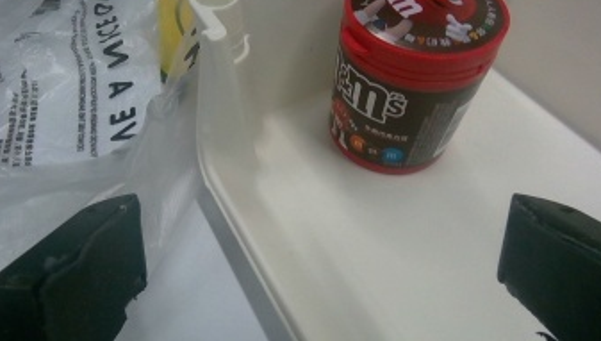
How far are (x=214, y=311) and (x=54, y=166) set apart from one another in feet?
0.372

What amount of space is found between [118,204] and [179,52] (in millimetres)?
164

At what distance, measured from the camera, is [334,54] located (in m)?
0.211

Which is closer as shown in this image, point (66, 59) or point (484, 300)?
point (484, 300)

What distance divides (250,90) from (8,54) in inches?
6.50

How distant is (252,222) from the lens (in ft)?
0.558

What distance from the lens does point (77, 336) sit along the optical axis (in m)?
0.060

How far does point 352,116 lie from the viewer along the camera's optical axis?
0.180 metres

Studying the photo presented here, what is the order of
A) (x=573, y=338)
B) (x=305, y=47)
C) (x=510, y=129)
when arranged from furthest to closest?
1. (x=510, y=129)
2. (x=305, y=47)
3. (x=573, y=338)

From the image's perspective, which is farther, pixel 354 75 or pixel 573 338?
pixel 354 75

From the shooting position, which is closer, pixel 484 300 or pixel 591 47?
pixel 484 300

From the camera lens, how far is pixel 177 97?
16.4cm

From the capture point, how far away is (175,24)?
243 millimetres

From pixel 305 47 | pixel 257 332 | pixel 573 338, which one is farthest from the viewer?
pixel 305 47

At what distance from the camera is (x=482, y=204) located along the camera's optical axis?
0.192 metres

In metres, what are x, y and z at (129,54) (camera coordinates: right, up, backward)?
(-0.106, 0.072, -0.240)

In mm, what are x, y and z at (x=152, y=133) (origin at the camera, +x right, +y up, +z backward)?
(-57, 14, -147)

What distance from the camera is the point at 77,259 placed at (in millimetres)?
61

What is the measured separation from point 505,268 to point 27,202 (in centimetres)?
15.6

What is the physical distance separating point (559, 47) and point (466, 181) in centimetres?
9.5

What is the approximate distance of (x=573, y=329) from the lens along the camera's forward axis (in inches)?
2.81

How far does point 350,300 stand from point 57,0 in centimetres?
28.0

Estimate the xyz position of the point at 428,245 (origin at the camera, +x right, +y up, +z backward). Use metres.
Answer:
(0.059, -0.034, -0.178)
